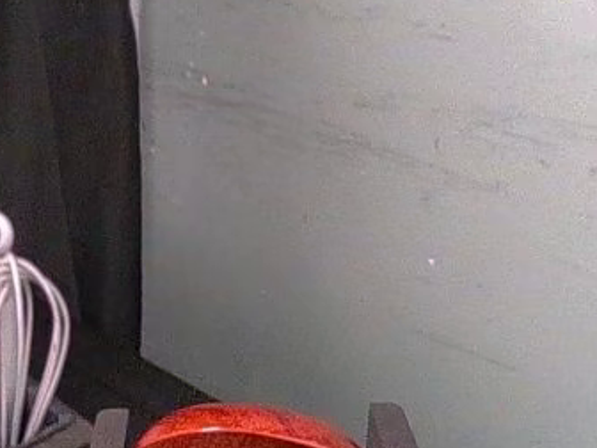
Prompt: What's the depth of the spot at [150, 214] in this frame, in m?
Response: 0.992

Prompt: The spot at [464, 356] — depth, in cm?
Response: 79.7

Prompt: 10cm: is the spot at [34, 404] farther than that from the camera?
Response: Yes.

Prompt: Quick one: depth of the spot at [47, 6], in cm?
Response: 82.9

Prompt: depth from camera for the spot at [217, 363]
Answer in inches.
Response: 39.9

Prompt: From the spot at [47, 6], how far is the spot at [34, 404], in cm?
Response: 66.7

